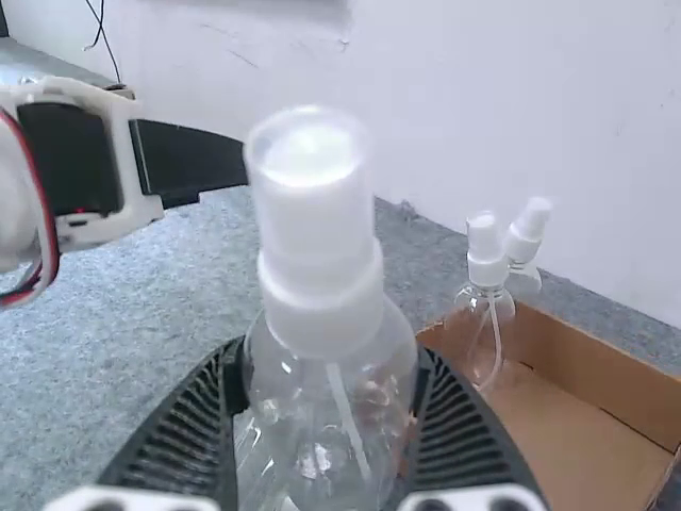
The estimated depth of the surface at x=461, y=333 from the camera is 14.4 inches.
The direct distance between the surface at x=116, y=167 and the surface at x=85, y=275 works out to 14.5 inches.
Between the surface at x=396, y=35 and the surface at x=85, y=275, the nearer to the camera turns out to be the surface at x=85, y=275.
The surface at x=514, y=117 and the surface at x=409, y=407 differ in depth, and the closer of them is the surface at x=409, y=407.
